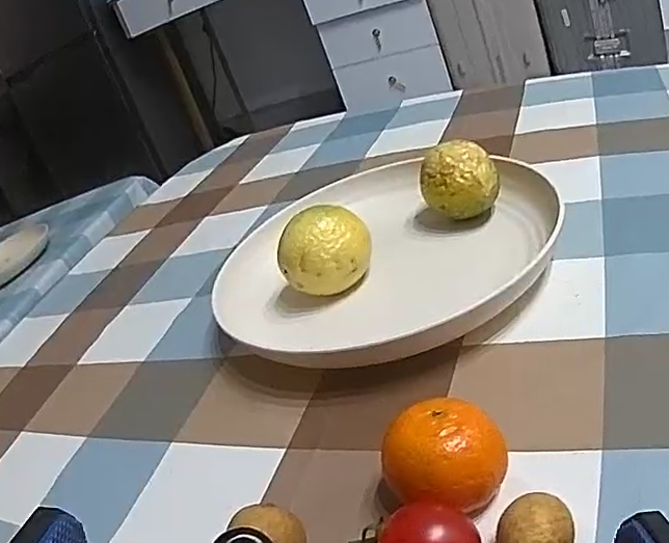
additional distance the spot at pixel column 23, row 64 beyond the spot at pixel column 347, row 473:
198.8 cm
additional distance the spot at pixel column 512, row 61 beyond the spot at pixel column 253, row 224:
132.6 cm
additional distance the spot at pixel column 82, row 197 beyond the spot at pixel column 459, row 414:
103.5 cm
